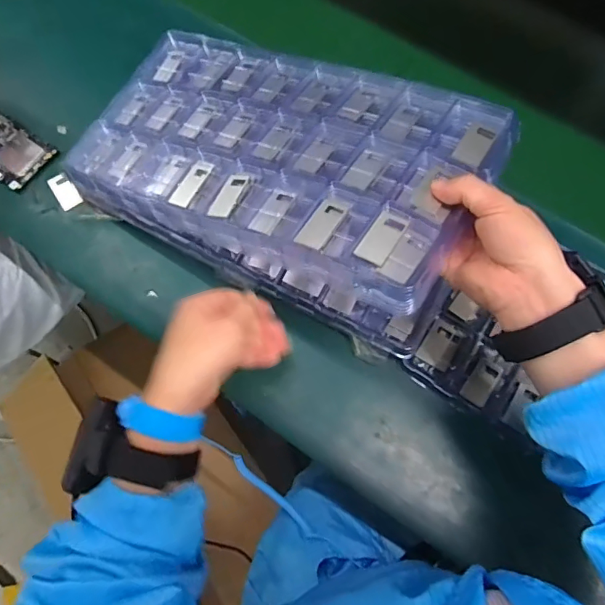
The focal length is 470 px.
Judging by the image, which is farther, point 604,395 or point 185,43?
point 185,43

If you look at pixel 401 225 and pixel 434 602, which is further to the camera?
pixel 401 225

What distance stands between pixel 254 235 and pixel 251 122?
0.138m

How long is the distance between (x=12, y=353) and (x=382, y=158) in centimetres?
62.5

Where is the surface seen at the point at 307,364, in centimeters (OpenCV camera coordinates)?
(0.5, 6.1, 46.6)

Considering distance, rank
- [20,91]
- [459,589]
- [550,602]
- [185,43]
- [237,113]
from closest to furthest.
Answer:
[550,602] < [459,589] < [237,113] < [185,43] < [20,91]

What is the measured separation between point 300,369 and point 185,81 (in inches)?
12.59

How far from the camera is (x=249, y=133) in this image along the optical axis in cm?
42.7

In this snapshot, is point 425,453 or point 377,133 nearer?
point 377,133

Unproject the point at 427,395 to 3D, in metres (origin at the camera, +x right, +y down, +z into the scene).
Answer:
(0.122, 0.091, 0.463)

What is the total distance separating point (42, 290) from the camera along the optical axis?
2.246 ft

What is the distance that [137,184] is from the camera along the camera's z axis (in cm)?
43.5

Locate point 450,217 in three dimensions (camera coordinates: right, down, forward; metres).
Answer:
(0.107, -0.062, 0.343)

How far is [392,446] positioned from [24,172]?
1.596 feet

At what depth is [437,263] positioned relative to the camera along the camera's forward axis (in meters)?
0.323

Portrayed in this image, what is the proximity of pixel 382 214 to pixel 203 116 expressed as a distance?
22.6 centimetres

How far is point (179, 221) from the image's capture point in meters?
0.399

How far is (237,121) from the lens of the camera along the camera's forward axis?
0.440 meters

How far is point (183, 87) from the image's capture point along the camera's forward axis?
48.9 cm

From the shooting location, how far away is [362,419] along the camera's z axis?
451mm

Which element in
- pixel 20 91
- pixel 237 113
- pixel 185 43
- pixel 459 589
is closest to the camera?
pixel 459 589

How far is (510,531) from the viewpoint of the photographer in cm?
44.3

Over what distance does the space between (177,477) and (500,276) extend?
0.264 m
